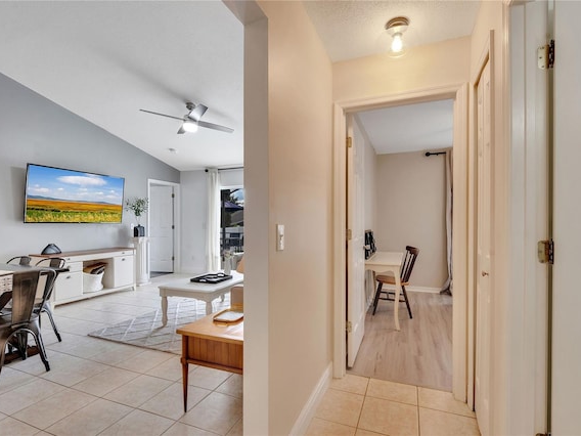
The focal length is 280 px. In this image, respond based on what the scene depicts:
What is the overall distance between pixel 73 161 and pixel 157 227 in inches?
99.3

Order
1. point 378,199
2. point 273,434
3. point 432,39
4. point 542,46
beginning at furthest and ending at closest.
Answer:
point 378,199
point 432,39
point 273,434
point 542,46

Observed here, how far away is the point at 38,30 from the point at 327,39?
3159 mm

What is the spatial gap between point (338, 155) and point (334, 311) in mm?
1201

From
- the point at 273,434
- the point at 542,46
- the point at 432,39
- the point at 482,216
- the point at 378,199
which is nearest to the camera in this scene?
the point at 542,46

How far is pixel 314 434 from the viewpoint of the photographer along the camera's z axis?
159cm

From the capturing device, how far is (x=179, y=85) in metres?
3.58

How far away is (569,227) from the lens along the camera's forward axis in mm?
988

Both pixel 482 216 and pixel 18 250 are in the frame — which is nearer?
pixel 482 216

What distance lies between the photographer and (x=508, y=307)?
1.07 meters

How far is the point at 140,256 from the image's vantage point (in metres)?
5.59

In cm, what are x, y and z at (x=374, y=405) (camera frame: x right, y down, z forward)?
(56, 123, 183)

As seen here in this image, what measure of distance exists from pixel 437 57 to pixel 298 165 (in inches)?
52.2

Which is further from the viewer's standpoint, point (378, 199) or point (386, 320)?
point (378, 199)

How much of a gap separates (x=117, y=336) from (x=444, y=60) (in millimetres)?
3890

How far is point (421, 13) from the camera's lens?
5.47ft

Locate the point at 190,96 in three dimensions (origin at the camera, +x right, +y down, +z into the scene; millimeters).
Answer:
(-1315, -1610, 3793)

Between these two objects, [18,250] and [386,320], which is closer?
[386,320]

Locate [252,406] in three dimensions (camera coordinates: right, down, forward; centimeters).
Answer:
(-17, 83, 124)

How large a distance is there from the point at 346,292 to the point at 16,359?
2.93 meters

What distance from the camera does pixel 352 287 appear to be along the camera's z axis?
2277mm

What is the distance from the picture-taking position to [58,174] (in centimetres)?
443

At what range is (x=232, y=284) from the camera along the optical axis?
10.7 ft
